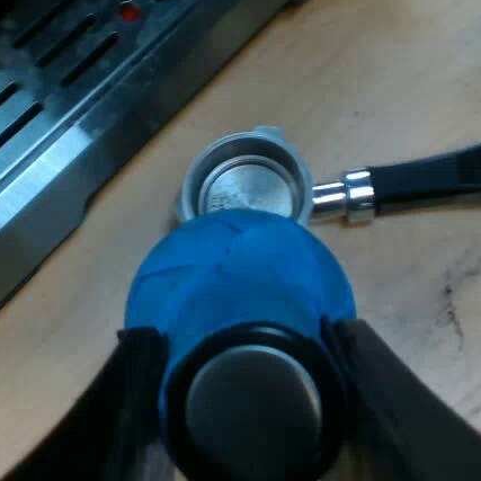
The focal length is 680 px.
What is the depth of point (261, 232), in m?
0.141
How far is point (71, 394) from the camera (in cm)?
31.9
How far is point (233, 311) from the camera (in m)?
0.099
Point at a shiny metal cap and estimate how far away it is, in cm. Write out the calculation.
Pixel: (254, 418)
Opposite edges: (185, 412), (321, 412)
Size in pixels = 321 - 185 = 136 px
True size ≈ 1.7 cm
Depth = focal length × true size / size in pixels = 680 × 1.7 / 136 = 8.5 cm
